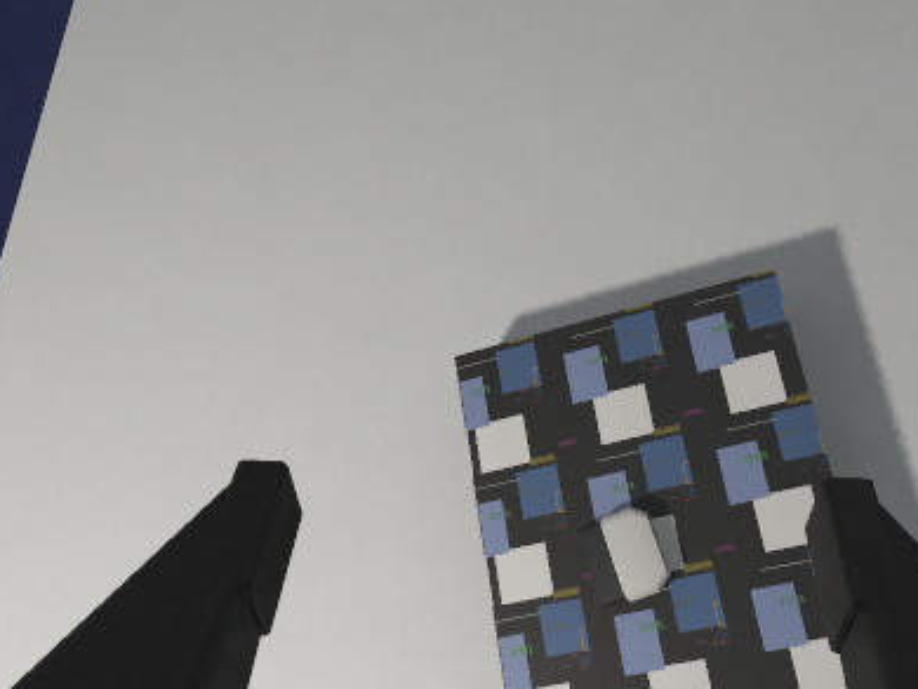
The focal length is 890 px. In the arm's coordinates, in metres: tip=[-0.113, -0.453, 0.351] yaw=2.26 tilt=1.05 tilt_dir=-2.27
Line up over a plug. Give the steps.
Plug: at (624, 556)
Going straight down, the gripper lands at: (746, 538)
Offset right in the image: about -0.048 m
Offset up in the image: about -0.008 m
Image right, in the arm's axes = (cos(yaw), sin(yaw)) = (cos(2.26), sin(2.26)) = (-0.636, 0.772)
Image up, in the arm's axes = (-sin(yaw), cos(yaw)) = (-0.772, -0.636)
Move = offset right * image right + offset up * image up = -0.048 * (-0.636, 0.772) + (-0.008) * (-0.772, -0.636) = (0.037, -0.032) m
New position = tip + move = (-0.113, -0.453) + (0.037, -0.032) = (-0.076, -0.485) m
Length of the move = sqrt(0.037^2 + (-0.032)^2) = 0.049 m
Lined up before the move (within 0.02 m)? 0.049 >= 0.02, so no
